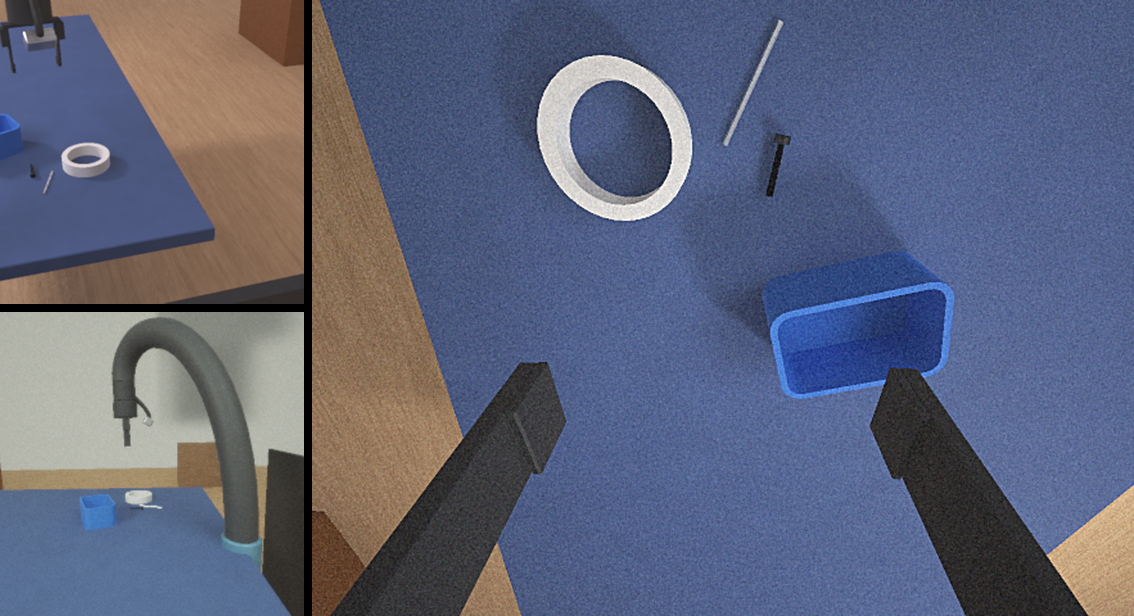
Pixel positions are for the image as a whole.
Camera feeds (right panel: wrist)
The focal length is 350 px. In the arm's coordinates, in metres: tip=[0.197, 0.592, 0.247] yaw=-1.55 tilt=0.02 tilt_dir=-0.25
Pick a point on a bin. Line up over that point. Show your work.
Bin: pixel (861, 329)
Where the gripper would land: (720, 196)
Gap right in the image ≈ 0.134 m
Gap up in the image ≈ -0.120 m
Image right, in the arm's axes = (cos(yaw), sin(yaw)) = (cos(-1.55), sin(-1.55)) = (0.021, -1.000)
Image up, in the arm's axes = (-sin(yaw), cos(yaw)) = (1.000, 0.021)
Move = gap right · image right + gap up · image up = 0.134 · (0.021, -1.000) + (-0.120) · (1.000, 0.021) = (-0.117, -0.137) m
New position = tip + move = (0.197, 0.592) + (-0.117, -0.137) = (0.080, 0.455) m
Length of the move = √((-0.117)² + (-0.137)²) = 0.180 m
Lined up to begin with (within 0.02 m)? 0.180 ≥ 0.02, so no
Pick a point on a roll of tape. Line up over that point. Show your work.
Roll of tape: pixel (561, 149)
Where the gripper would land: (720, 196)
Gap right in the image ≈ -0.108 m
Gap up in the image ≈ 0.034 m
Image right, in the arm's axes = (cos(yaw), sin(yaw)) = (cos(-1.55), sin(-1.55)) = (0.021, -1.000)
Image up, in the arm's axes = (-sin(yaw), cos(yaw)) = (1.000, 0.021)
Move = gap right · image right + gap up · image up = -0.108 · (0.021, -1.000) + 0.034 · (1.000, 0.021) = (0.032, 0.109) m
New position = tip + move = (0.197, 0.592) + (0.032, 0.109) = (0.229, 0.701) m
Length of the move = √(0.032² + 0.109²) = 0.114 m
Lined up to begin with (within 0.02 m)? 0.114 ≥ 0.02, so no
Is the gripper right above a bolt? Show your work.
Bolt: pixel (777, 161)
Where the gripper would land: (720, 196)
Gap right in the image ≈ 0.041 m
Gap up in the image ≈ 0.027 m
Image right, in the arm's axes = (cos(yaw), sin(yaw)) = (cos(-1.55), sin(-1.55)) = (0.021, -1.000)
Image up, in the arm's axes = (-sin(yaw), cos(yaw)) = (1.000, 0.021)
Move = gap right · image right + gap up · image up = 0.041 · (0.021, -1.000) + 0.027 · (1.000, 0.021) = (0.028, -0.040) m
New position = tip + move = (0.197, 0.592) + (0.028, -0.040) = (0.225, 0.552) m
Length of the move = √(0.028² + (-0.040)²) = 0.049 m
Lined up (within 0.02 m)? 0.049 ≥ 0.02, so no
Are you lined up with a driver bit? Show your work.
Driver bit: pixel (753, 81)
Where the gripper would land: (720, 196)
Gap right in the image ≈ 0.021 m
Gap up in the image ≈ 0.076 m
Image right, in the arm's axes = (cos(yaw), sin(yaw)) = (cos(-1.55), sin(-1.55)) = (0.021, -1.000)
Image up, in the arm's axes = (-sin(yaw), cos(yaw)) = (1.000, 0.021)
Move = gap right · image right + gap up · image up = 0.021 · (0.021, -1.000) + 0.076 · (1.000, 0.021) = (0.076, -0.019) m
New position = tip + move = (0.197, 0.592) + (0.076, -0.019) = (0.273, 0.573) m
Length of the move = √(0.076² + (-0.019)²) = 0.078 m
Lined up (within 0.02 m)? 0.078 ≥ 0.02, so no
